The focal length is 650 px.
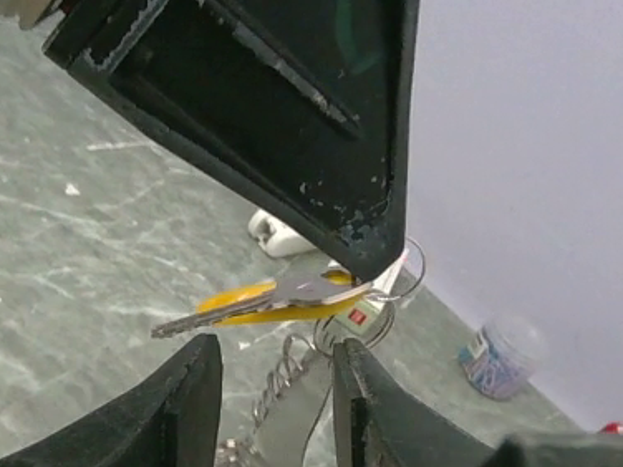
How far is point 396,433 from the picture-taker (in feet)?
0.28

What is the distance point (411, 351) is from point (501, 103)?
24.5 cm

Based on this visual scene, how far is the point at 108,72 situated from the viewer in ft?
0.35

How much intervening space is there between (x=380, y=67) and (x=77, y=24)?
0.186 feet

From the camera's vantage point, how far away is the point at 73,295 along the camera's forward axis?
41.9 cm

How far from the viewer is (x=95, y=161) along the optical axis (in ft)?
1.78

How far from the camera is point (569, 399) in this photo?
0.62 metres

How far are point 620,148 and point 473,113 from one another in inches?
5.30

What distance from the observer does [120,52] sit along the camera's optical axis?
0.10 meters

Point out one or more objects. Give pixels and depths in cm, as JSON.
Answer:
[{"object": "silvery key", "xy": [242, 312], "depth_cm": 16.3}, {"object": "brass-yellow key", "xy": [292, 292], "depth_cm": 15.9}]

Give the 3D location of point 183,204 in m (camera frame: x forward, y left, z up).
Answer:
(0.559, 0.110, 0.024)

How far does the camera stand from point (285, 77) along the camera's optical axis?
121 mm

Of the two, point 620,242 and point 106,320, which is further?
point 620,242

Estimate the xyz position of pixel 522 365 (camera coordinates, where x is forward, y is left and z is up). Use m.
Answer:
(0.545, -0.178, -0.111)

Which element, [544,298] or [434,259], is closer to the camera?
[544,298]

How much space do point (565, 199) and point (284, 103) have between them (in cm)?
52.5

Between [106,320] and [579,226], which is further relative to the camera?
[579,226]

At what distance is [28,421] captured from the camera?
1.103 feet
